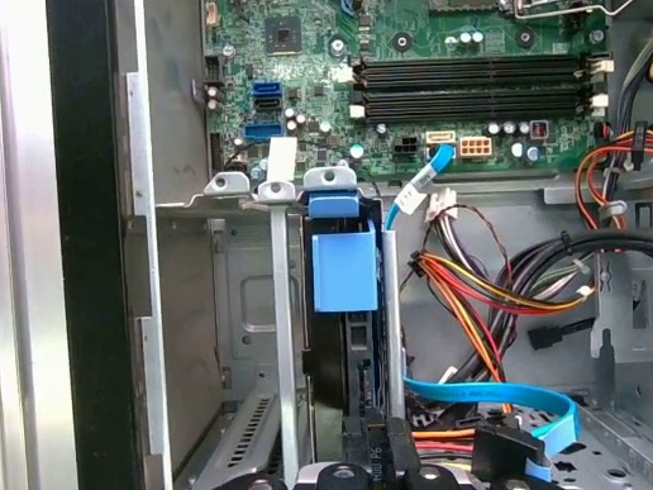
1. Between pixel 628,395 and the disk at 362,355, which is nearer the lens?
Should be the disk at 362,355.
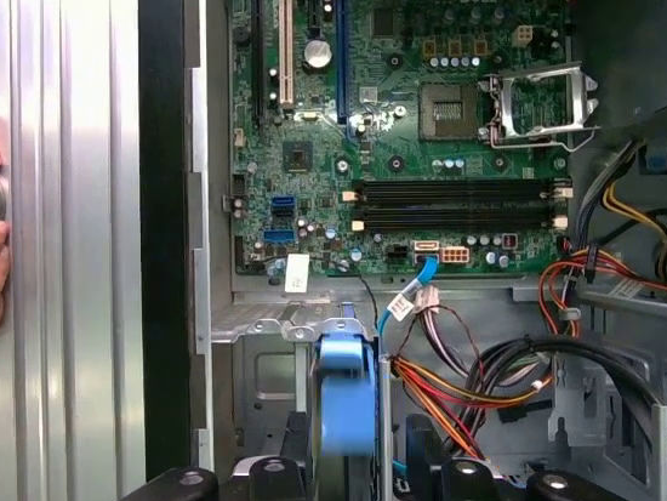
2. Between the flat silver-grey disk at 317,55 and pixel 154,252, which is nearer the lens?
Should be pixel 154,252.
